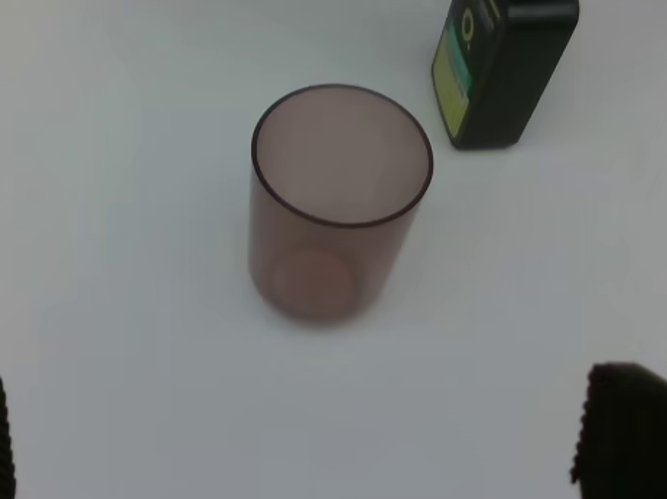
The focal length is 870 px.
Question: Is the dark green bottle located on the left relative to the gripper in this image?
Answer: no

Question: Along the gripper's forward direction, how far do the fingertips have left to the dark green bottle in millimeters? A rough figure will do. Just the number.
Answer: 283

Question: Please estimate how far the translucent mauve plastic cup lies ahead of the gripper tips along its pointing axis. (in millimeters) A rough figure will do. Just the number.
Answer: 249

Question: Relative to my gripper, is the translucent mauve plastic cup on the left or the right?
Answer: right

